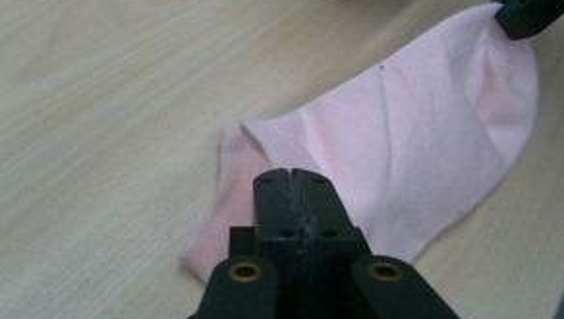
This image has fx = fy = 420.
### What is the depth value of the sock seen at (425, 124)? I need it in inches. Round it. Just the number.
7

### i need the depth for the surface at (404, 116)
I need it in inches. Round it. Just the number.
7

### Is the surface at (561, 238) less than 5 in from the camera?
no

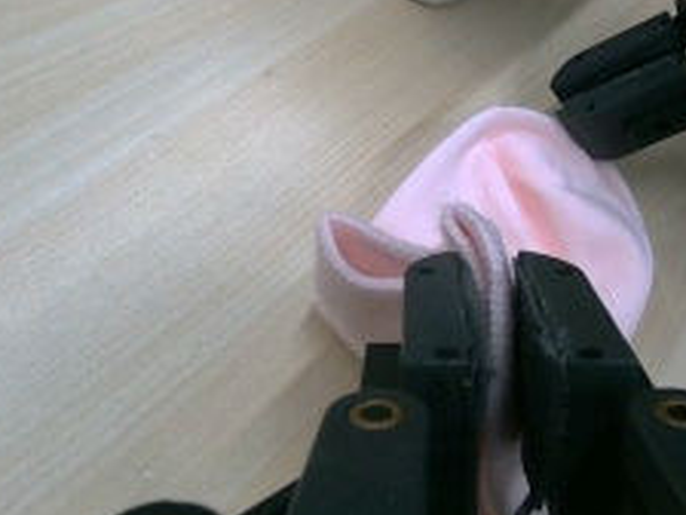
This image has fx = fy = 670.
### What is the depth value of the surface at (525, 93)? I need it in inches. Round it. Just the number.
9

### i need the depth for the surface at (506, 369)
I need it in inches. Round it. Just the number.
4

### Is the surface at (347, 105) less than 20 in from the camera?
yes

